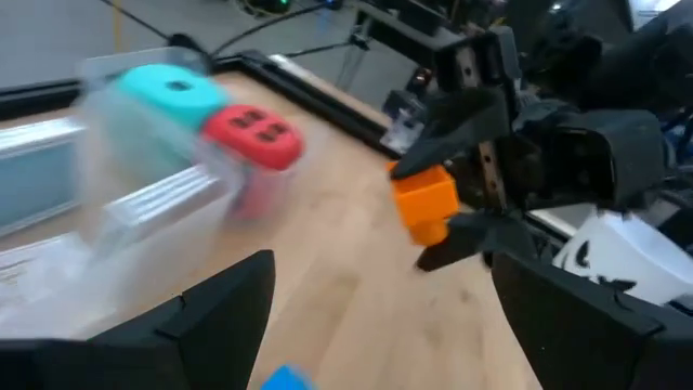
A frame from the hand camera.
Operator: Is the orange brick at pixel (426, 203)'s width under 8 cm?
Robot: Yes
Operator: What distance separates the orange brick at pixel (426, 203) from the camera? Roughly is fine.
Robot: It's about 8 in away.
